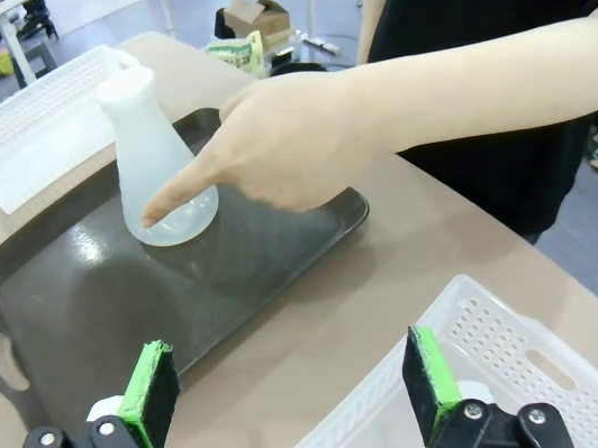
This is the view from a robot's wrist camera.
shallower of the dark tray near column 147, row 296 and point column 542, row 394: Point column 542, row 394
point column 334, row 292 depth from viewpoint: 0.38 meters
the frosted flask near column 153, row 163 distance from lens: 0.35 meters
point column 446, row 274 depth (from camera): 0.38 meters
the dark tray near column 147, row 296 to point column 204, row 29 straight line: 3.09 meters
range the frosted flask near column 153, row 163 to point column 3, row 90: 3.59 meters
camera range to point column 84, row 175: 0.50 meters
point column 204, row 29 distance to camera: 2.93 meters
